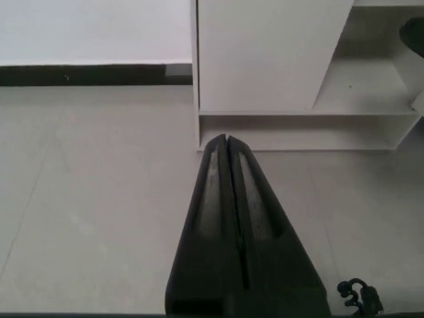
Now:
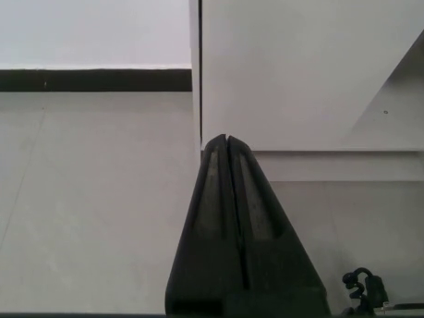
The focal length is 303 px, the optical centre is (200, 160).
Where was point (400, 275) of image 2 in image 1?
[371, 220]
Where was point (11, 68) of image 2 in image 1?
[41, 65]
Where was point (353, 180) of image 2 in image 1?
[329, 149]
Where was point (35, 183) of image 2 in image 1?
[59, 154]
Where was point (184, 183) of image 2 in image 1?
[185, 153]
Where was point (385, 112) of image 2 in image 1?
[349, 86]
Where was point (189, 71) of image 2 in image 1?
[190, 65]
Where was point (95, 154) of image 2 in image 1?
[110, 132]
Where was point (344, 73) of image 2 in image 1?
[303, 38]
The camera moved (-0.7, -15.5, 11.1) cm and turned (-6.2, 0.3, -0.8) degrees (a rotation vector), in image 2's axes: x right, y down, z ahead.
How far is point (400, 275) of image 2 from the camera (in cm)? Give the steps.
In image 1: (371, 220)
Lens distortion: small
Corrected for the turn = (371, 220) rotated by (6.2, -0.3, 0.8) degrees = (366, 189)
Disparity in y = 189 - 275 = -86 px
Pixels from centre = 189 - 160 = 29 px
Depth = (focal length * move down - pixels from centre * move ahead) / disparity = (303 * (-15.5) - 29 * 11.1) / (-86) = (-4696.5 - 321.9) / (-86) = -5018.4 / (-86) = 58.4 cm
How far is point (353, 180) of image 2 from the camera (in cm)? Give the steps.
In image 1: (329, 149)
Lens distortion: small
Corrected for the turn = (329, 149) rotated by (6.2, -0.3, 0.8) degrees = (329, 118)
Disparity in y = 118 - 180 = -62 px
Pixels from centre = 118 - 160 = -42 px
Depth = (focal length * move down - pixels from centre * move ahead) / disparity = (303 * (-15.5) - (-42) * 11.1) / (-62) = (-4696.5 - (-466.2)) / (-62) = -4230.3 / (-62) = 68.2 cm
